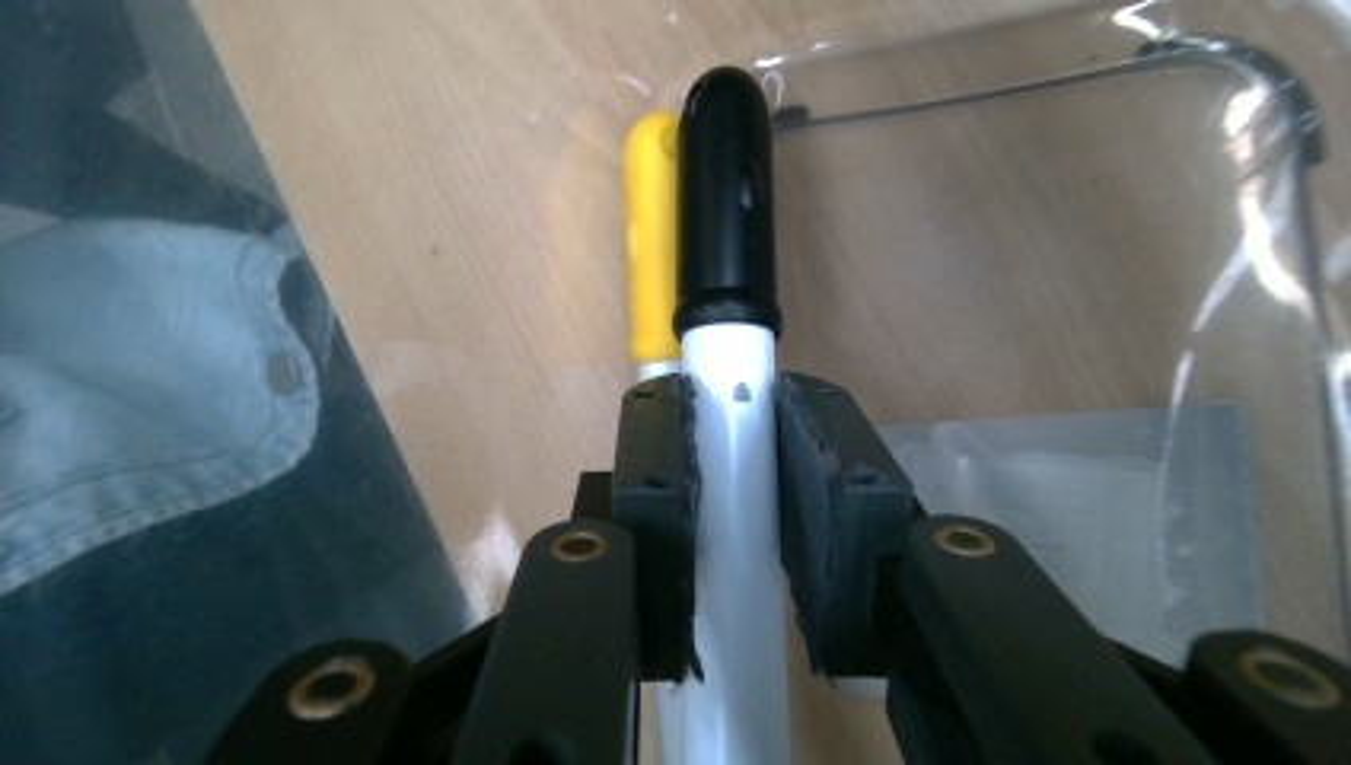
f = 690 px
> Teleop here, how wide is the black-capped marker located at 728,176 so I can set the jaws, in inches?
0.5 in
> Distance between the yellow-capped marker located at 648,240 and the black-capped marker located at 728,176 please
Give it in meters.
0.034 m
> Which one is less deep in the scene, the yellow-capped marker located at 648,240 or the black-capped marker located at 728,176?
The black-capped marker
